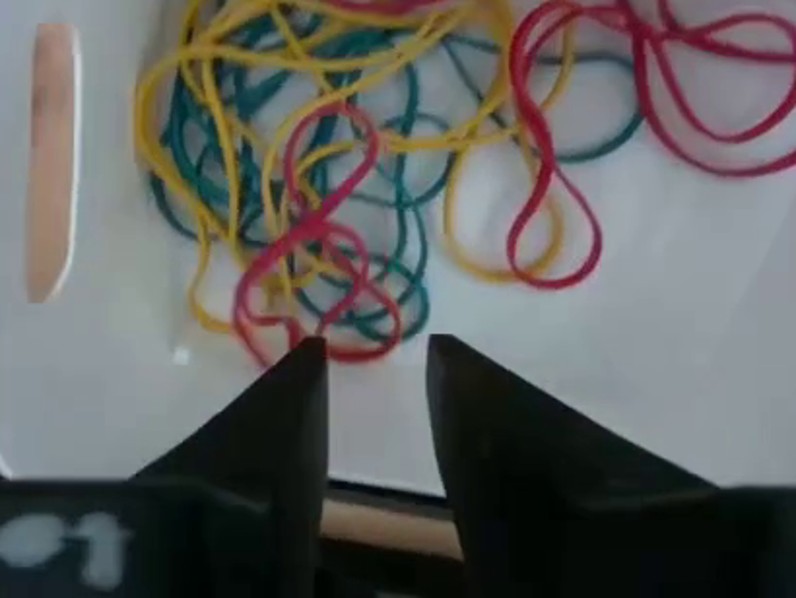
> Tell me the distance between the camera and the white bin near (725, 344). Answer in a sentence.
The white bin near (725, 344) appears at a camera distance of 7.9 inches.
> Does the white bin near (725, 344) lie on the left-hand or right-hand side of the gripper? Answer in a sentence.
Measured against the claw, the white bin near (725, 344) lies right.
